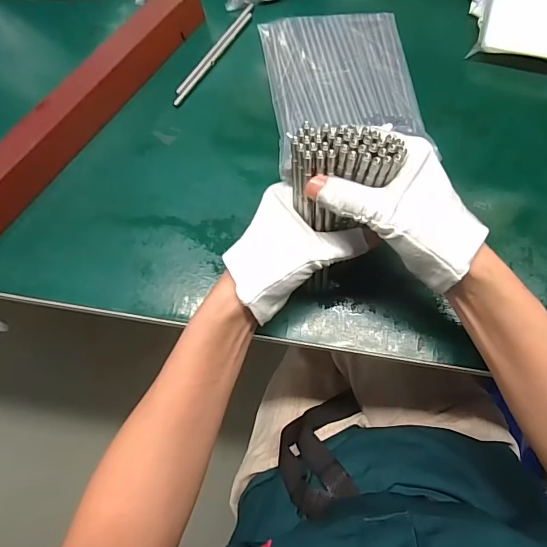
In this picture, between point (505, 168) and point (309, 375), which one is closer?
point (505, 168)

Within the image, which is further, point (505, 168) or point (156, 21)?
point (156, 21)

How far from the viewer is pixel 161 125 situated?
0.41m

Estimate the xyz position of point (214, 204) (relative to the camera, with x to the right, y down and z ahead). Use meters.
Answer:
(-0.048, -0.061, 0.379)

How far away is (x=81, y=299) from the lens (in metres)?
0.37

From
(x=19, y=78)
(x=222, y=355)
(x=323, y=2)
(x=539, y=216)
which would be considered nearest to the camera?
(x=222, y=355)

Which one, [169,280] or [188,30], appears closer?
[169,280]

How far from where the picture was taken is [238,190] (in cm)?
38.1

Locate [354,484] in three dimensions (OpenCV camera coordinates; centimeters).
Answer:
(7.6, 19.3, 36.9)

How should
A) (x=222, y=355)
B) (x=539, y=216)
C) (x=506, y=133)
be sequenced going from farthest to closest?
(x=506, y=133), (x=539, y=216), (x=222, y=355)

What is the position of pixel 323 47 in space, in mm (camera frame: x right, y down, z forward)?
(51, -221, 398)

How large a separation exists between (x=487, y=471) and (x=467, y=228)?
0.26m

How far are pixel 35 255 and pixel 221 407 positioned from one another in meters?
0.21

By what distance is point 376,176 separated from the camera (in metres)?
0.23

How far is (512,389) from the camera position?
25.4cm

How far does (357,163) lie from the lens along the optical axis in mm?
232

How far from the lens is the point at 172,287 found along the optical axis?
35.9cm

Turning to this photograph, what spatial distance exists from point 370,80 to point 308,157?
20.0 cm

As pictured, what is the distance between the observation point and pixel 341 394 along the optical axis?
49.6cm

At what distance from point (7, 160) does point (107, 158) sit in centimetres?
7.3

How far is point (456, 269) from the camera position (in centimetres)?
22.6

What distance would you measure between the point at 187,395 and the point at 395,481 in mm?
209

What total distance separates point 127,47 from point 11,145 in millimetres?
133
